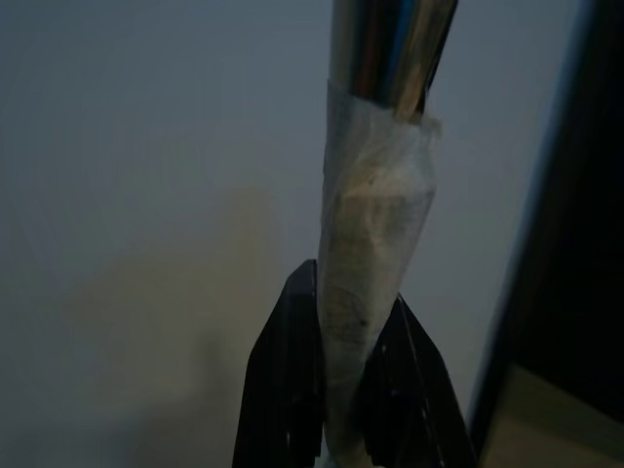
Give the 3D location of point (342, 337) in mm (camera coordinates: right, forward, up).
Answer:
(5, 67, -17)

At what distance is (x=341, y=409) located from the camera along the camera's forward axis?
0.076 m

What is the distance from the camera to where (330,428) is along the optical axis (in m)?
0.079

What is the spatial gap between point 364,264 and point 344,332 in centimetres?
1.3

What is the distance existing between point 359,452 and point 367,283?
0.041 metres

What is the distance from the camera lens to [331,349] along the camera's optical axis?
69 mm

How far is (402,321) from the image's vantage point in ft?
0.237

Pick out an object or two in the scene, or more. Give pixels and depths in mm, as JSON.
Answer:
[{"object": "handle", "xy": [375, 254], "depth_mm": 59}]

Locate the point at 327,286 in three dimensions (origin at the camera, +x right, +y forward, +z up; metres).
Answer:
(0.002, 0.065, -0.008)

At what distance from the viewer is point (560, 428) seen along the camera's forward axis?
2.776 feet

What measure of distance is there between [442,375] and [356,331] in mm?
16

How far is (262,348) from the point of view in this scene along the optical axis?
71 millimetres

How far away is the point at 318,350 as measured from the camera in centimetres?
7.2

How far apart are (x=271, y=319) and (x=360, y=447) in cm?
3.2

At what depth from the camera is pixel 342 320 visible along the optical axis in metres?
0.065
